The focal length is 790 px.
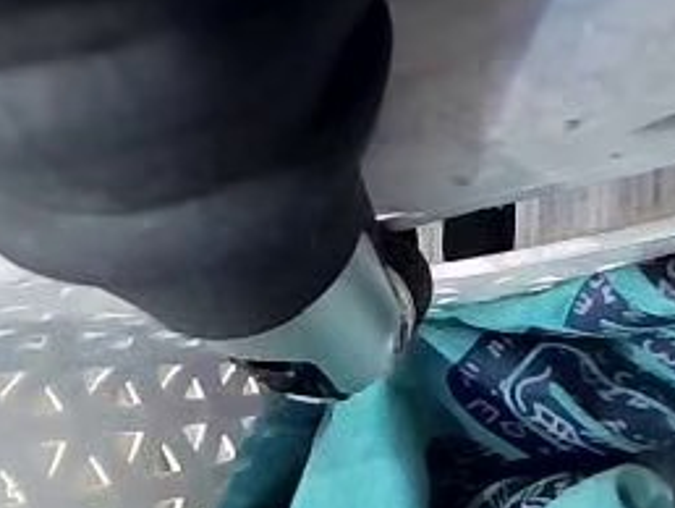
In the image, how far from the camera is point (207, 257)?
6.8 cm

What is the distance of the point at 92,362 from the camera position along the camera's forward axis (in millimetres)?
171

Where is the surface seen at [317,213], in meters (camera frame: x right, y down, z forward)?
(-0.001, -0.004, 0.071)

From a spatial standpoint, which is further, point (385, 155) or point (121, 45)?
point (385, 155)

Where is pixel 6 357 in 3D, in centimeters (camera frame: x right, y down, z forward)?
(-5.9, 1.9, 15.6)

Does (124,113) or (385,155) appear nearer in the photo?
(124,113)

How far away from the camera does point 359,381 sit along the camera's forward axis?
10.8 cm

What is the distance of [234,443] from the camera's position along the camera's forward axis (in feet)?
0.667

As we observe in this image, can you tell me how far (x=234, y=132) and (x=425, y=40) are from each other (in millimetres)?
25

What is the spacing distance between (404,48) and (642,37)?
0.023m

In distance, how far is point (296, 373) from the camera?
102mm

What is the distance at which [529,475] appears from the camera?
17.9 cm

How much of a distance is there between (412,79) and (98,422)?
12.4 cm

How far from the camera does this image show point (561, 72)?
0.240ft

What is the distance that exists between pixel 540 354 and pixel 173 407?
8.5 cm

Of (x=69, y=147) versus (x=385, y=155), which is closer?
(x=69, y=147)

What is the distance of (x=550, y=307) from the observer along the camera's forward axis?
175 mm

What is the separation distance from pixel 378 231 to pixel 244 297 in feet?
0.075

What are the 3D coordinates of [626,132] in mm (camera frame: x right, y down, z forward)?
(31, -13, 80)

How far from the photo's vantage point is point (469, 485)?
17.6 cm
